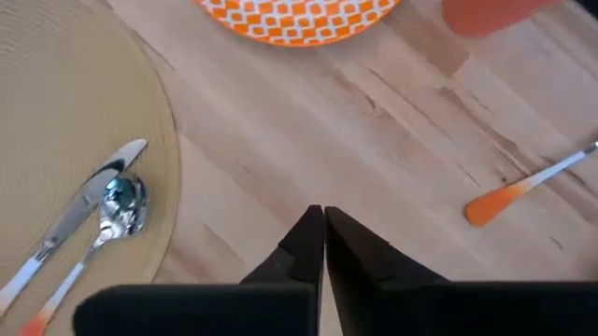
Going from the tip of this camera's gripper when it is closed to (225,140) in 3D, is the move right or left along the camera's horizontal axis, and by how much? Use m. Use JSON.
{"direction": "left", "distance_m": 0.072}

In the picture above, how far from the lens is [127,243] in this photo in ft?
0.84

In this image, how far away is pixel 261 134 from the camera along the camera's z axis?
0.26m

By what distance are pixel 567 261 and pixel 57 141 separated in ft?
1.49

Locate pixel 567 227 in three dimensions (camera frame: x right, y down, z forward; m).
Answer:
(0.234, 0.051, 0.259)

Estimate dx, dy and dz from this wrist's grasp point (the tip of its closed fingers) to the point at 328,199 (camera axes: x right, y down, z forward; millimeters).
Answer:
(16, 8, 150)

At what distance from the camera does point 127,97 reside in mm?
261

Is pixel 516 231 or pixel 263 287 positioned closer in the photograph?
pixel 263 287

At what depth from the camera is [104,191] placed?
25.2cm

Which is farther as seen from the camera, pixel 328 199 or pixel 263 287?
pixel 328 199

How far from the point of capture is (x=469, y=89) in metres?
0.26

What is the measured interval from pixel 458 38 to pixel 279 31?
157 mm

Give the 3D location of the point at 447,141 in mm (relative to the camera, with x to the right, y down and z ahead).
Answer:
(130, -24, 261)

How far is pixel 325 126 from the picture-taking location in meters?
0.26

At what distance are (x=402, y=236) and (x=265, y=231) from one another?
0.12 metres

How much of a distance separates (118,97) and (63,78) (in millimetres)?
51

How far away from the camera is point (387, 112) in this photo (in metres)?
0.26

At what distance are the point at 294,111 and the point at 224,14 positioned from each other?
9.7 centimetres

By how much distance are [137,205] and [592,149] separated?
15.20 inches

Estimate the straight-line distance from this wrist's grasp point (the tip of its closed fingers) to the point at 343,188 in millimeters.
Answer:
153

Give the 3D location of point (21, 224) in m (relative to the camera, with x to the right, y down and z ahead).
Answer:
(-0.236, 0.048, 0.257)

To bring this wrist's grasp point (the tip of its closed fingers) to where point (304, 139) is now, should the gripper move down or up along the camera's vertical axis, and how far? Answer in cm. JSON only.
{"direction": "up", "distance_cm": 4.4}

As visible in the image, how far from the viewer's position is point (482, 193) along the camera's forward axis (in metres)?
0.26

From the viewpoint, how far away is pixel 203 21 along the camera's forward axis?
0.26 metres

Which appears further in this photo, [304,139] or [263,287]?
[304,139]
